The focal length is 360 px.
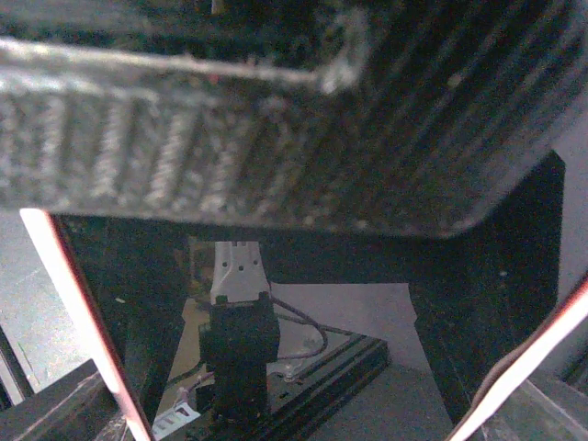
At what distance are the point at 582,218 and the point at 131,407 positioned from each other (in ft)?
1.242

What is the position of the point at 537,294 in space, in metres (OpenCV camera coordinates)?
(0.040, 0.012, 0.058)

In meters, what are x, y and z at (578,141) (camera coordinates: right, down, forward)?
(0.267, -0.075, 0.329)

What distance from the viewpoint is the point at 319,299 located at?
0.303 metres

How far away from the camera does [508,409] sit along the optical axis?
6.6 cm

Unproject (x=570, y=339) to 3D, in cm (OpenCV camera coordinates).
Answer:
(22.3, 9.4, 28.3)

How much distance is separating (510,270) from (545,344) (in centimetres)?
1.2

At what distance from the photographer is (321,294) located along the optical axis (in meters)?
0.304

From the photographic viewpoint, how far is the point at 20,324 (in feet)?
0.988

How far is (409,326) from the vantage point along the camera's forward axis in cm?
29.0

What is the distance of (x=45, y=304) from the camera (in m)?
0.306

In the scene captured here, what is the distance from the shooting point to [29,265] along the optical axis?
0.317 meters

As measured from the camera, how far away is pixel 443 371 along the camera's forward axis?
78 mm

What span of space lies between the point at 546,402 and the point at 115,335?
7.4cm

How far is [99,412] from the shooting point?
6.4 cm

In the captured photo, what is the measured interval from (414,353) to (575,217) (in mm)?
188
